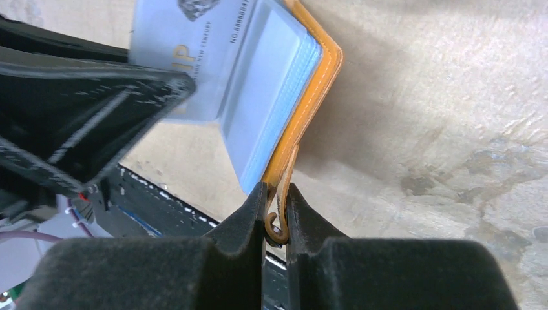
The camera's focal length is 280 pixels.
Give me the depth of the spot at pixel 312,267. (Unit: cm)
Somewhere near 4.5 centimeters.

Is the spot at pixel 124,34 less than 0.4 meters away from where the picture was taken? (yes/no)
Yes.

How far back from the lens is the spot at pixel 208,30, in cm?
It's about 14.7 centimeters away.

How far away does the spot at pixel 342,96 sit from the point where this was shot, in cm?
The camera is 15.4 centimeters from the spot at pixel 342,96.

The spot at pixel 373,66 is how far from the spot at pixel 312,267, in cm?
12.2 centimeters

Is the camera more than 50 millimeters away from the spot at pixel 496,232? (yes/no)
Yes.

